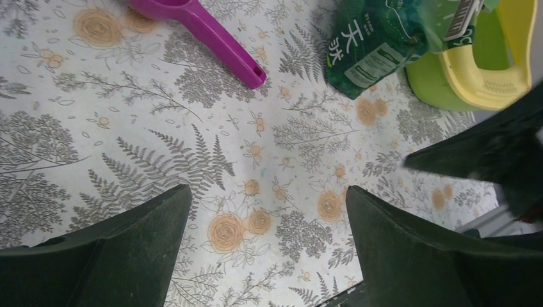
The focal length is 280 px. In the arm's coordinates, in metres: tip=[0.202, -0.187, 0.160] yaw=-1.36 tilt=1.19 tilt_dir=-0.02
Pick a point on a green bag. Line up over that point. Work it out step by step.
Green bag: at (387, 30)
Spot straight below the gripper: (196, 207)
Gap right in the picture: about 0.174 m
Gap up in the picture: about 0.199 m
Picture right, in the arm's axes = (cos(yaw), sin(yaw)) = (cos(-1.36), sin(-1.36)) = (0.209, -0.978)
Picture up, in the arm's axes = (-sin(yaw), cos(yaw)) = (0.978, 0.209)
Move = gap right * picture right + gap up * picture up = 0.174 * (0.209, -0.978) + 0.199 * (0.978, 0.209) = (0.231, -0.129) m
Goal = tip + move = (0.202, -0.187) + (0.231, -0.129) = (0.433, -0.316) m
Length of the move = sqrt(0.231^2 + (-0.129)^2) = 0.265 m
Lined up to begin with (within 0.02 m)? 0.265 >= 0.02, so no
